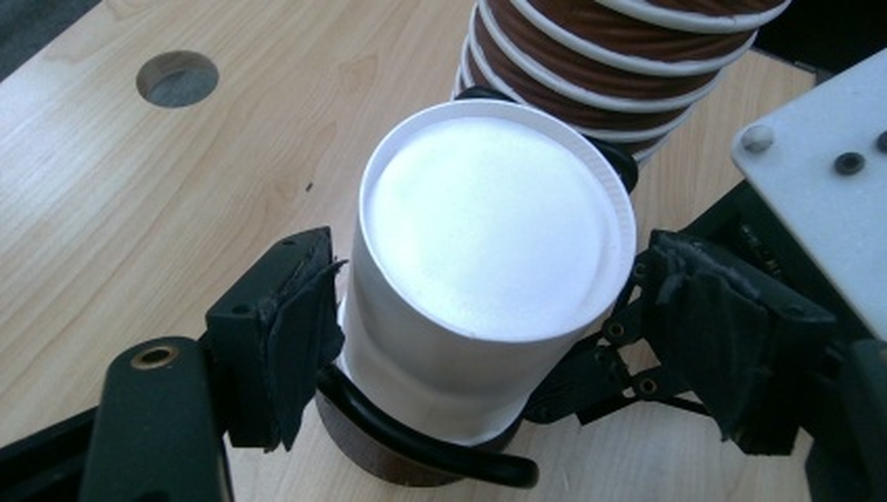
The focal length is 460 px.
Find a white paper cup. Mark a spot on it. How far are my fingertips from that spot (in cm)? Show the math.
Where the fingertips would meet: pixel (482, 281), depth ~ 11.4 cm
White paper cup: pixel (494, 252), depth ~ 8.6 cm
Forward = object depth - fingertip depth = 8.6 - 11.4 = -2.8 cm
Right of the fingertips ~ 0.0 cm
Down from the fingertips ~ -0.7 cm
Straight-line distance = sqrt(forward**2 + right**2 + down**2) = sqrt((-2.8)**2 + 0.0**2 + (-0.7)**2) = 2.9 cm
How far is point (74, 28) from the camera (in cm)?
30.0
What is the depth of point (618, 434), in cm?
23.2
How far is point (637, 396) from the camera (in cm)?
15.4
